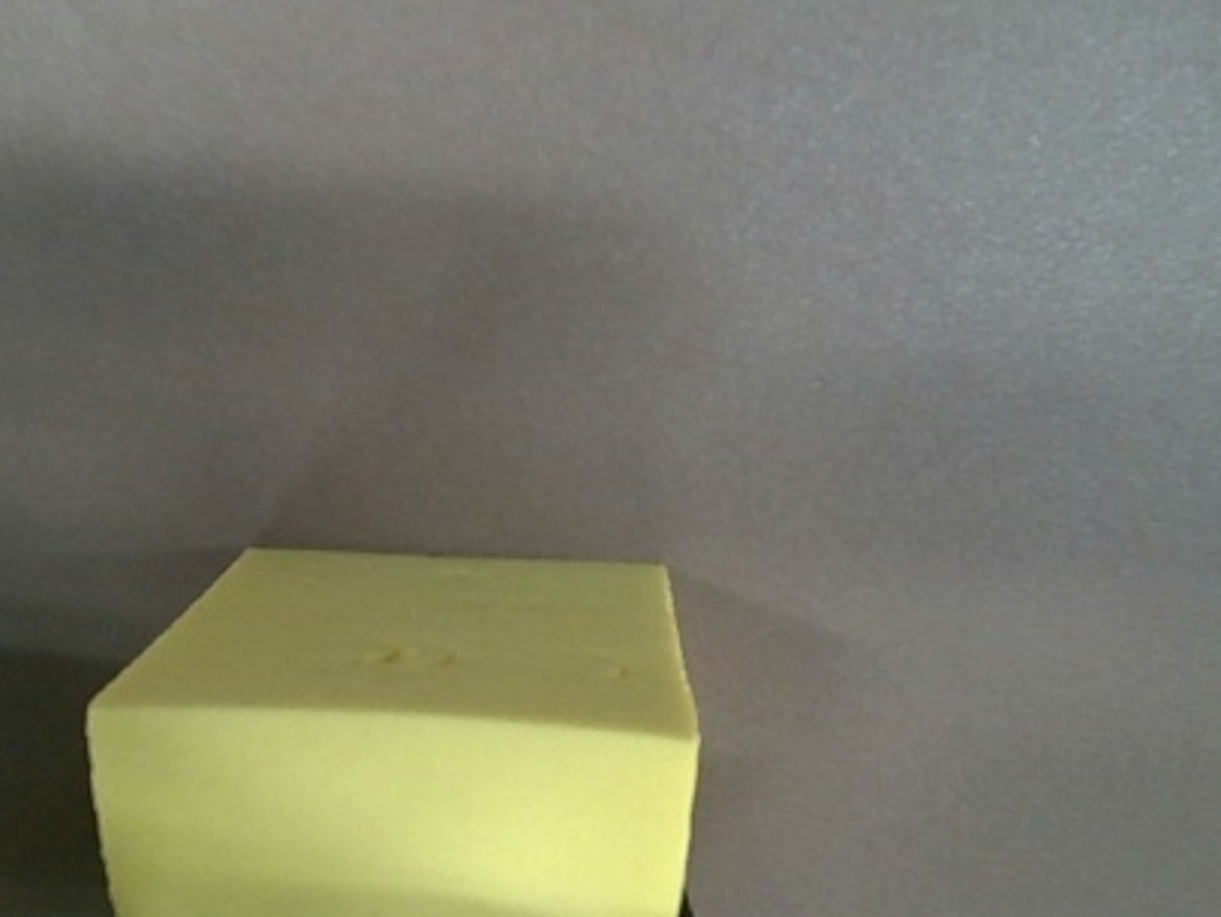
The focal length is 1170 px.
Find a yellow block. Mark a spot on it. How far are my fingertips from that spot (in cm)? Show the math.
Where the fingertips would meet: pixel (414, 906), depth ≈ 16.4 cm
Yellow block: pixel (395, 780), depth ≈ 11.4 cm
Ahead = object depth - fingertip depth = 11.4 - 16.4 = -5.0 cm
Right of the fingertips ≈ 0.1 cm
Down from the fingertips ≈ -3.1 cm
Total distance = √(ahead² + right² + down²) = √((-5.0)² + 0.1² + (-3.1)²) = 5.9 cm
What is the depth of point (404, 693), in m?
0.117
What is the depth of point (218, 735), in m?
0.114
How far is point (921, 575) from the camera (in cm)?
16.9
